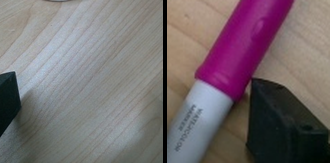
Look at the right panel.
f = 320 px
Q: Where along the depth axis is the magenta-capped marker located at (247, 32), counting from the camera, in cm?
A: 8.8 centimetres
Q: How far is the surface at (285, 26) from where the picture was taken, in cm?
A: 12.0 centimetres
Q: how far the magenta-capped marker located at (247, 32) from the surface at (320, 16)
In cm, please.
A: 4.4 centimetres
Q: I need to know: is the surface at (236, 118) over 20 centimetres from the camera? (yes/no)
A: no
